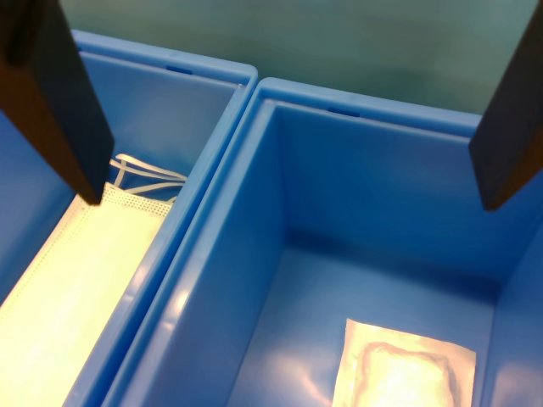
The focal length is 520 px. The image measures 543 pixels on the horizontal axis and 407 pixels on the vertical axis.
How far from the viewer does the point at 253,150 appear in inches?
9.35

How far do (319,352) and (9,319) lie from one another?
0.602 ft

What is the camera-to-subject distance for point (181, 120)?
29.7 centimetres

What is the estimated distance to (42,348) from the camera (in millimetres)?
303

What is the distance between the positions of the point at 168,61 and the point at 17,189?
5.34 inches

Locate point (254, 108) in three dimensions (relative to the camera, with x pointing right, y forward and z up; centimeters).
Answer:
(-0.9, 24.7, 4.5)

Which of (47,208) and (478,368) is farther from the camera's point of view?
(47,208)

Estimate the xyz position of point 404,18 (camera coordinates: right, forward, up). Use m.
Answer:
(0.092, 0.372, 0.130)

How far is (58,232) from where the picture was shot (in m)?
0.345

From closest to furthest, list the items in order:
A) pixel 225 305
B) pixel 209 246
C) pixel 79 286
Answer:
pixel 209 246 → pixel 225 305 → pixel 79 286

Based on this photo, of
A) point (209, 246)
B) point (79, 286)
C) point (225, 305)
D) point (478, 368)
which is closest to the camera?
point (209, 246)

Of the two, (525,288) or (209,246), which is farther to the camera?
(525,288)

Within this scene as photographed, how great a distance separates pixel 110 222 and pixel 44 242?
0.140 ft

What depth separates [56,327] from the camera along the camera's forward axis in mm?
310

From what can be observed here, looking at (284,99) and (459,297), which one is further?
(459,297)

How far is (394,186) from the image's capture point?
267mm

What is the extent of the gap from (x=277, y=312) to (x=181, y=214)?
12.1 centimetres

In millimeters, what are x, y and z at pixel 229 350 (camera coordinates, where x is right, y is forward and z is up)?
(-23, 269, -76)

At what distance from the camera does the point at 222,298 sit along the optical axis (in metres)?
0.240

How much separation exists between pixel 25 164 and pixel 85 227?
0.054 m

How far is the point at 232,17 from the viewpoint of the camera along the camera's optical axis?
1.368 ft

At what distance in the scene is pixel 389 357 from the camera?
27.1cm

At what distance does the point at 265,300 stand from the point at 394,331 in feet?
0.252
